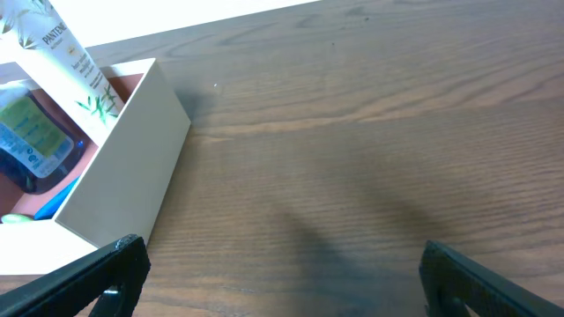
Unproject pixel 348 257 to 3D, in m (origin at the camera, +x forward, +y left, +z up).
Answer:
(0.217, -0.052, -0.076)

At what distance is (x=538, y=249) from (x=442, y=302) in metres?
0.175

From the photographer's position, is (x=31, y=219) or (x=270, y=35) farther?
(x=270, y=35)

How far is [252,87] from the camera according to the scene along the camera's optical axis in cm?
39.1

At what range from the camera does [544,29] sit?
0.352 meters

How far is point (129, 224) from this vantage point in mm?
235

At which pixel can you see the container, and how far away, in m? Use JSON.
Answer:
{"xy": [124, 167], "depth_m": 0.235}

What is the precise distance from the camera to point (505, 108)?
283 millimetres

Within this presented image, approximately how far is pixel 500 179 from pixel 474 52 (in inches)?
7.71

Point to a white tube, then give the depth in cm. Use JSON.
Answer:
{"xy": [75, 65], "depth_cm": 25.2}

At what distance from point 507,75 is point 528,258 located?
216mm

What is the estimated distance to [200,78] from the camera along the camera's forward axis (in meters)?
0.432

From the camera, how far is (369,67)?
371 millimetres

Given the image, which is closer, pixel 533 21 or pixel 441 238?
pixel 441 238

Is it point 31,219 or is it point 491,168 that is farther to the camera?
point 31,219

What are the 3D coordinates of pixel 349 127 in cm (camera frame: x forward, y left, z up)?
(30.7, -7.5, 3.2)

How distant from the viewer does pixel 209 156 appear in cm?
31.8

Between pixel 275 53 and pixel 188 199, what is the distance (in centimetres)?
26.9

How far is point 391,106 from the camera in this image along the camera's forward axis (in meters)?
0.315
